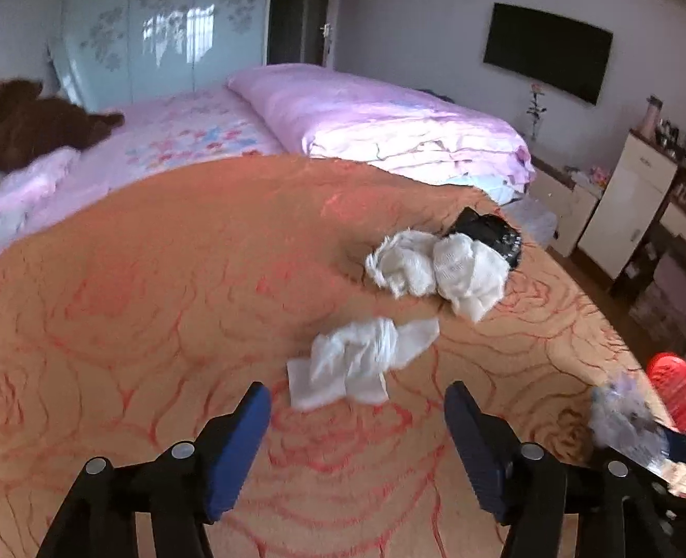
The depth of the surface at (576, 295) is 238mm.
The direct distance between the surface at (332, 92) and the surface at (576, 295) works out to 895mm.
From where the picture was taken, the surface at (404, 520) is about 107mm away.
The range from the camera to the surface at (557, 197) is 1354mm.
